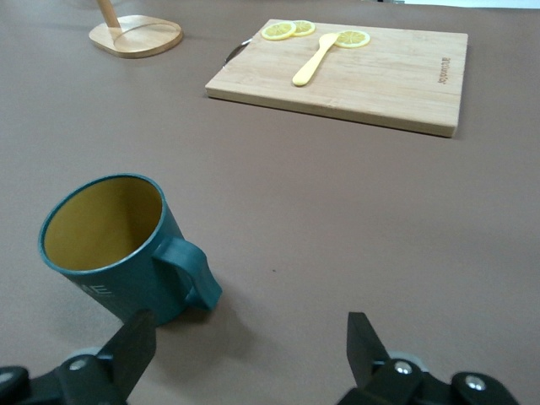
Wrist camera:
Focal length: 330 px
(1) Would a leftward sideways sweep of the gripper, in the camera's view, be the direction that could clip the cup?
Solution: yes
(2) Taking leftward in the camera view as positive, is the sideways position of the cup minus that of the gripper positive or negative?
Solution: positive
